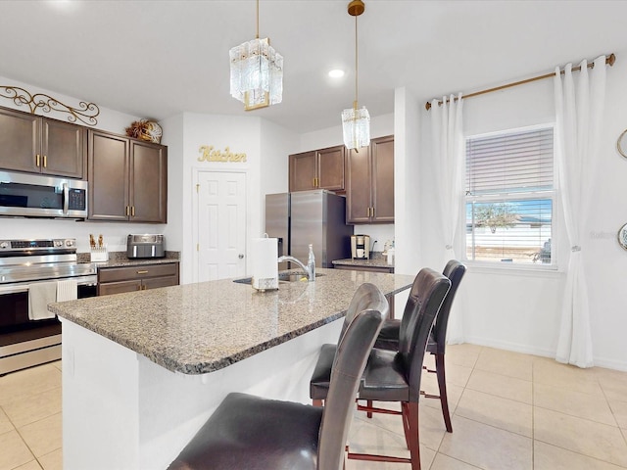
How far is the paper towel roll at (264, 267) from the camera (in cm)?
163.7
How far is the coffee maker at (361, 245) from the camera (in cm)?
400.4
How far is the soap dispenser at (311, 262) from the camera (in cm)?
207.2
